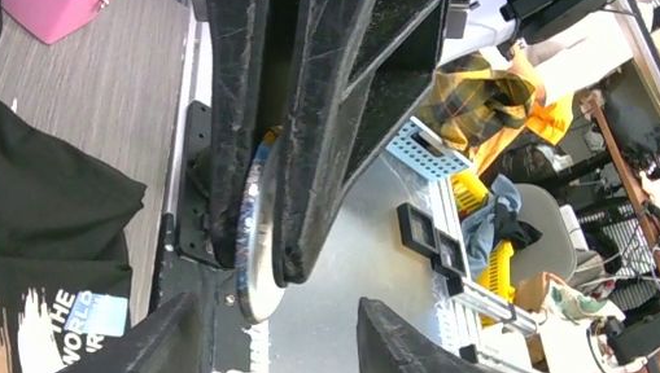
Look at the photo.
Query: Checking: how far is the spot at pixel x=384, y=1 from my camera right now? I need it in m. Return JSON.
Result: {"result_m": 0.141}
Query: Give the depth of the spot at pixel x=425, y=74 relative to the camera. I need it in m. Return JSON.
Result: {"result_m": 0.158}
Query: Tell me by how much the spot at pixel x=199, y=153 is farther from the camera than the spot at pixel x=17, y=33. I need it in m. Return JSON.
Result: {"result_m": 0.091}
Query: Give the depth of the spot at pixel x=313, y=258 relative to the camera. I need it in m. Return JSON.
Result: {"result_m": 0.111}
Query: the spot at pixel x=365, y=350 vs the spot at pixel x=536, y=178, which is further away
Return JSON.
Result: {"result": "spot at pixel x=536, y=178"}
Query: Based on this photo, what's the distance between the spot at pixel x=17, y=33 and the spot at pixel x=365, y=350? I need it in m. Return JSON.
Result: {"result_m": 0.517}
